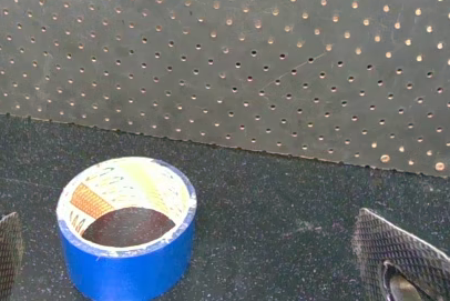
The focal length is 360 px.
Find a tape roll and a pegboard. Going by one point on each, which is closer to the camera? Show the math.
Tape roll: at (132, 272), depth ≈ 21.1 cm
Pegboard: at (319, 32), depth ≈ 30.5 cm
Compare the depths: 21.1 < 30.5
Closer: tape roll
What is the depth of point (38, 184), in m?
0.315
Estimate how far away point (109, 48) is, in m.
0.350
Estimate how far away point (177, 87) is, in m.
0.353
